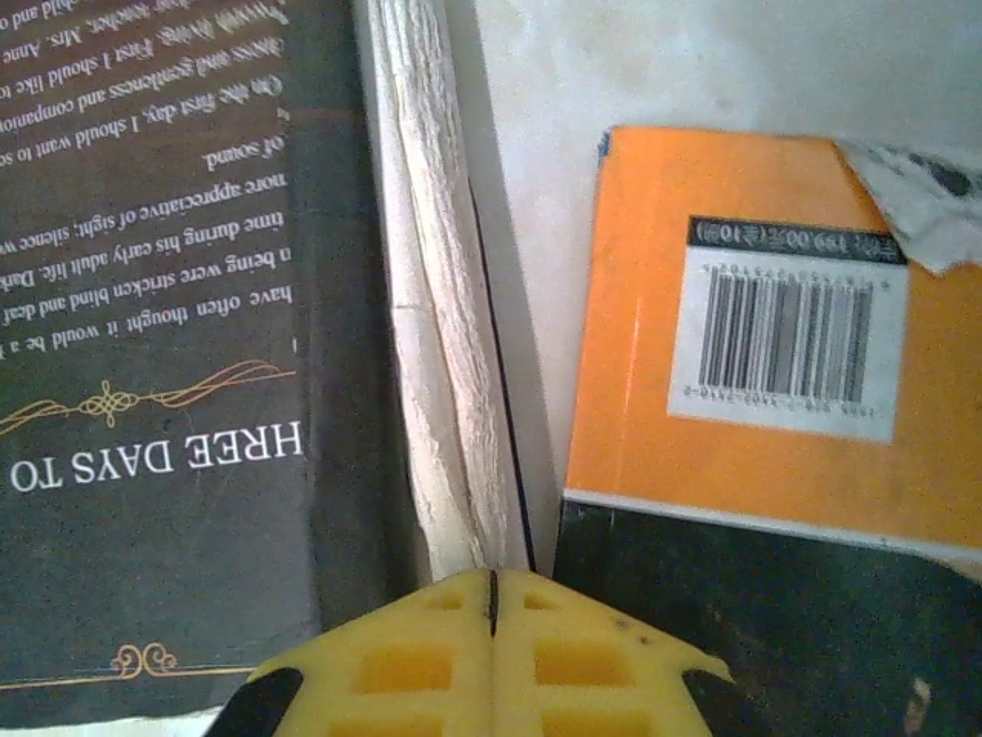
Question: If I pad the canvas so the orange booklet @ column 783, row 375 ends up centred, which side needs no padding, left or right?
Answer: left

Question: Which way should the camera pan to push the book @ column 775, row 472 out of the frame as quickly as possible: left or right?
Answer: left

